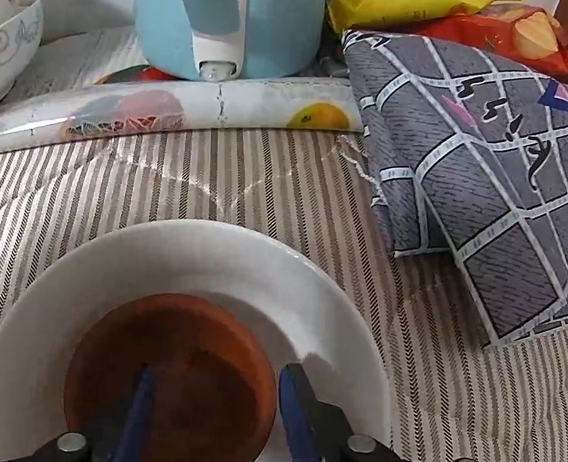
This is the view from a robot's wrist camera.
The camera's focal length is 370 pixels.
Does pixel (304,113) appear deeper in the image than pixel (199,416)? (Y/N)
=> Y
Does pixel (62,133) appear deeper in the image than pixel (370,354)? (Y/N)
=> Y
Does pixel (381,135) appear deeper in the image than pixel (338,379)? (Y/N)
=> Y
